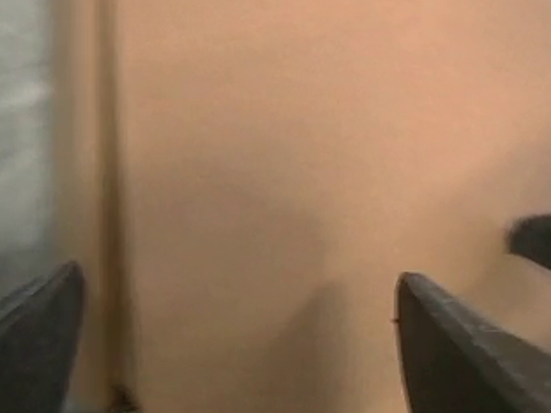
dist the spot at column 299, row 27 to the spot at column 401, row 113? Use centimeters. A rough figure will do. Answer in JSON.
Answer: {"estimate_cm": 4}
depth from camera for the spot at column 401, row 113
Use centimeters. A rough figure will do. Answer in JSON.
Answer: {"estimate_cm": 21}
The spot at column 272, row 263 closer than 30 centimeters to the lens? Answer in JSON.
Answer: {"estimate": true}
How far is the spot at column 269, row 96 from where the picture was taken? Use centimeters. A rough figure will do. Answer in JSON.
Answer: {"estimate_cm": 18}
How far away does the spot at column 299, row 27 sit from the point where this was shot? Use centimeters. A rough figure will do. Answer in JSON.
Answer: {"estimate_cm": 19}
